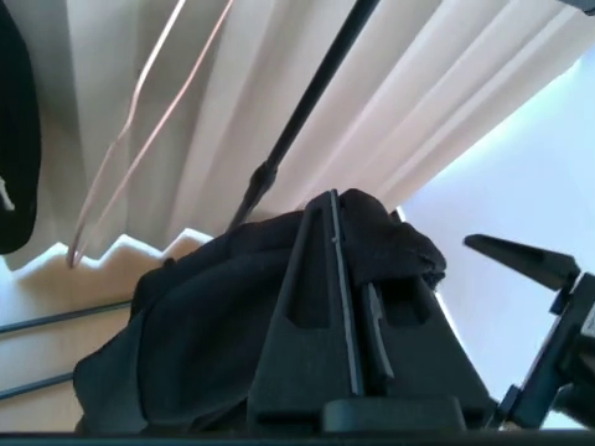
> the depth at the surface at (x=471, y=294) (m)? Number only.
1.496
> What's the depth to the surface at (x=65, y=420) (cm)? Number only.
104.0
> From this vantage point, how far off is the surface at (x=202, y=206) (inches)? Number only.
49.3
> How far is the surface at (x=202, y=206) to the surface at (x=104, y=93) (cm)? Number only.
56.5
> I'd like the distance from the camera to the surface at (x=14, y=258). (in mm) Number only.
1052
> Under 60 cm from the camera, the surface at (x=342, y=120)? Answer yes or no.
no
